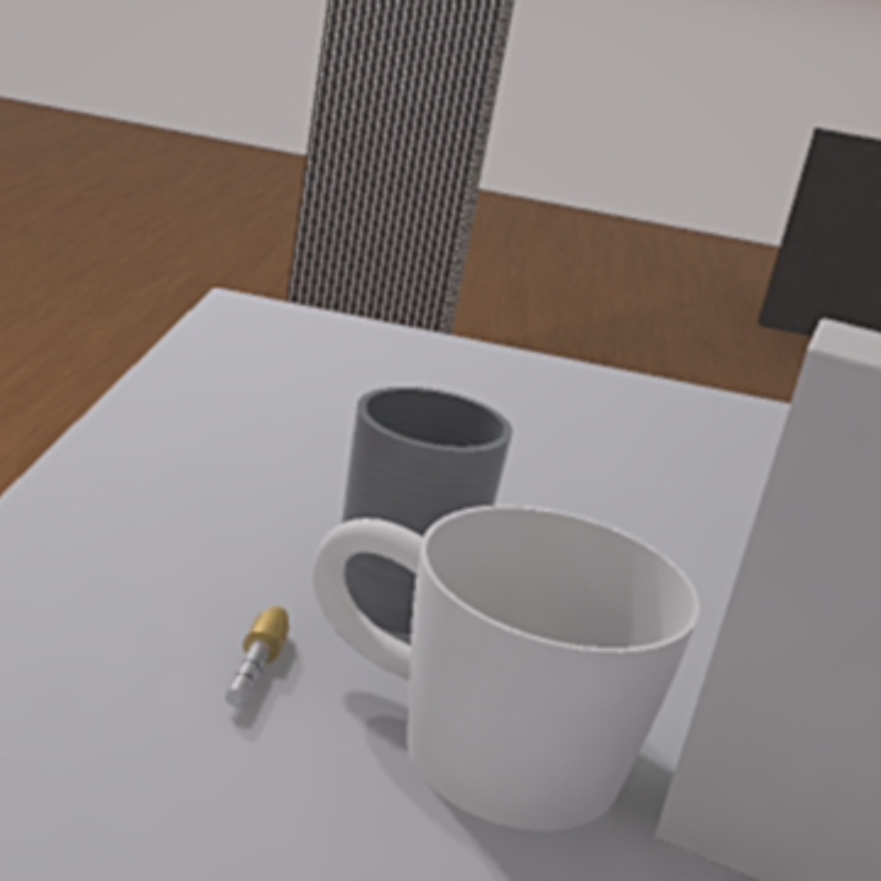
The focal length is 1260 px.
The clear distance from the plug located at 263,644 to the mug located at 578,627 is 0.017 meters.
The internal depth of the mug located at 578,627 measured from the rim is 0.060 meters.
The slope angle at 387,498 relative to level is 88°.
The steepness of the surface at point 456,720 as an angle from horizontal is 83°.
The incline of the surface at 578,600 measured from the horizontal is 84°.
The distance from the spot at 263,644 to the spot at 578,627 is 0.100 meters.
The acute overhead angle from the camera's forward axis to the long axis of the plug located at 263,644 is 3°.
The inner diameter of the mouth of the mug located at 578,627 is 0.076 meters.
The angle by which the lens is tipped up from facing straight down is 67°.
